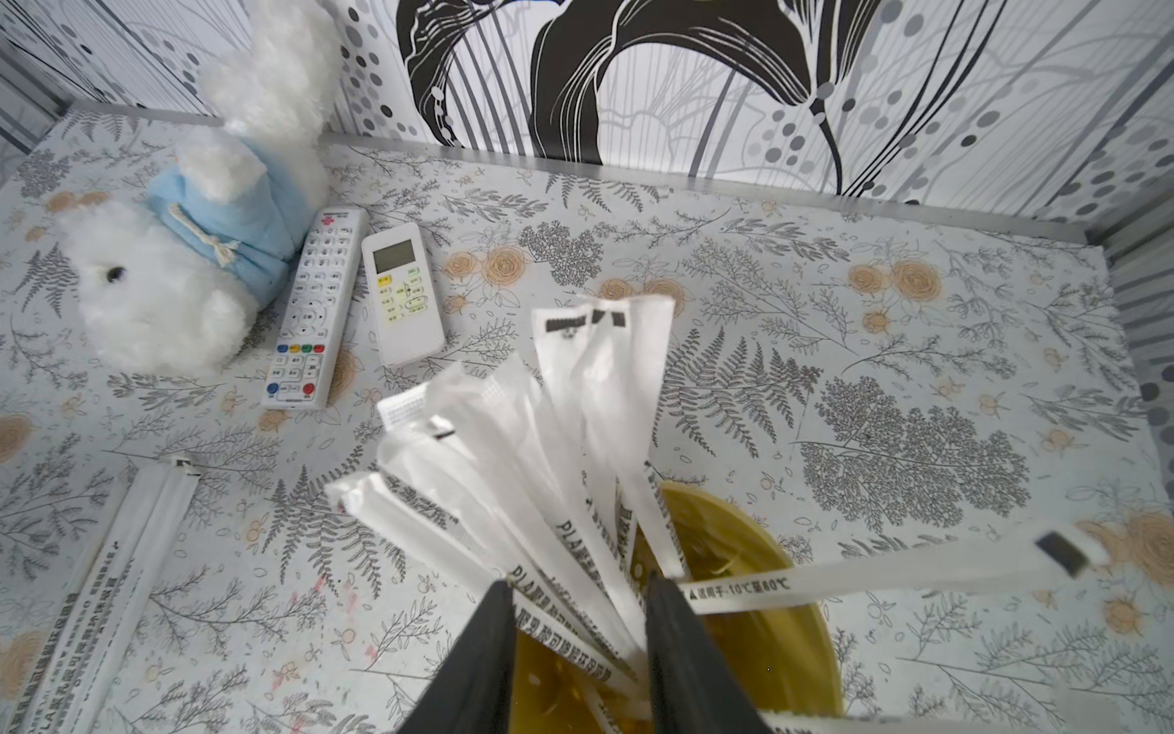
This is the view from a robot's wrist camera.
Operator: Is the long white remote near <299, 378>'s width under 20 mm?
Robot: no
